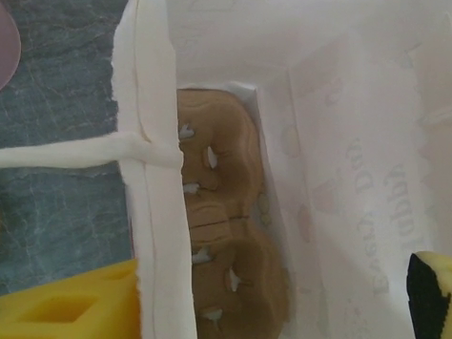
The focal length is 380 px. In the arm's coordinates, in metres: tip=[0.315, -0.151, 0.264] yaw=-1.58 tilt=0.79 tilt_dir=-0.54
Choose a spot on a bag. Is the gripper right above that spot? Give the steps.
Bag: pixel (362, 47)
Going straight down, the gripper lands at: (154, 232)
Error right in the image ≈ 0.064 m
Error up in the image ≈ 0.092 m
Image right, in the arm's axes = (cos(yaw), sin(yaw)) = (cos(-1.58), sin(-1.58)) = (-0.009, -1.000)
Image up, in the arm's axes = (-sin(yaw), cos(yaw)) = (1.000, -0.009)
Move = error right × image right + error up × image up = 0.064 × (-0.009, -1.000) + 0.092 × (1.000, -0.009) = (0.091, -0.065) m
Goal = tip + move = (0.315, -0.151) + (0.091, -0.065) = (0.406, -0.216) m
Distance to move = √(0.091² + (-0.065)²) = 0.112 m
Lined up (within 0.02 m)? 0.112 ≥ 0.02, so no
